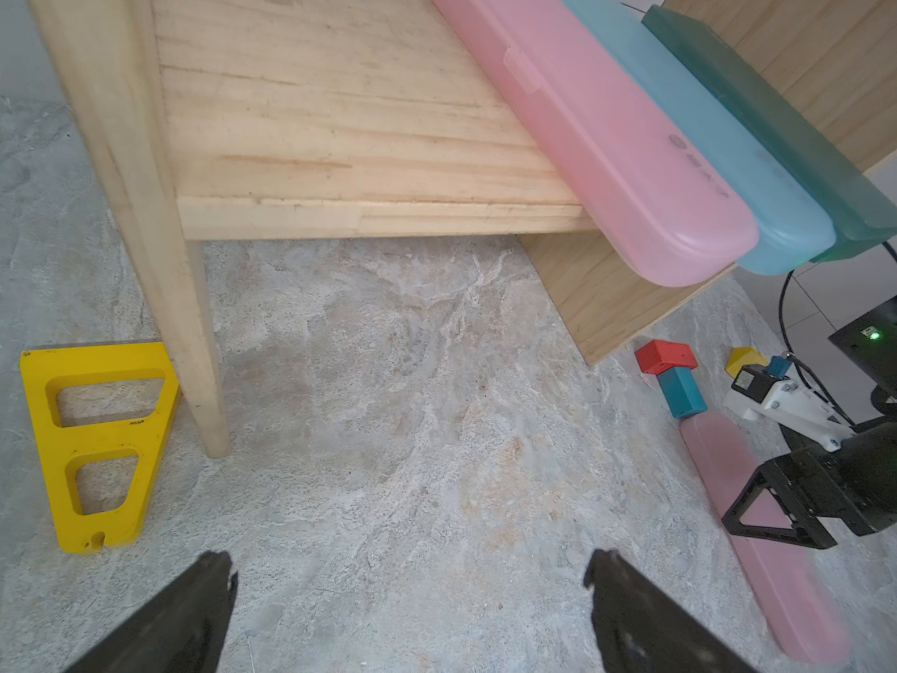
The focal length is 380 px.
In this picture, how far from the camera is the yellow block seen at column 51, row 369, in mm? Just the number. 249
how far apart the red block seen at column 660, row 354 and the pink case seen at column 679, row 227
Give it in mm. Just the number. 357
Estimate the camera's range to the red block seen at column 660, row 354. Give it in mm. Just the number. 445
